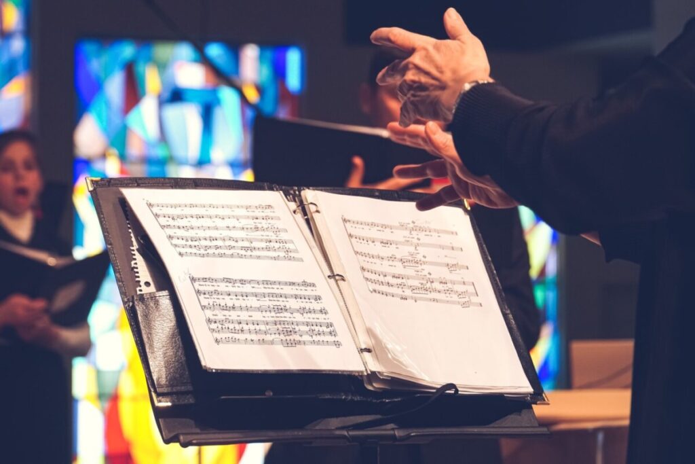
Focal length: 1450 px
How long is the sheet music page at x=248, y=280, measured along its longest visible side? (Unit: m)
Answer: 0.29 m, roughly.
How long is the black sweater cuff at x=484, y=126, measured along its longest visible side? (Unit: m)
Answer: My estimate is 0.09 m.
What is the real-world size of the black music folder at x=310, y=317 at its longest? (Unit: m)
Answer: Approximately 0.50 m.
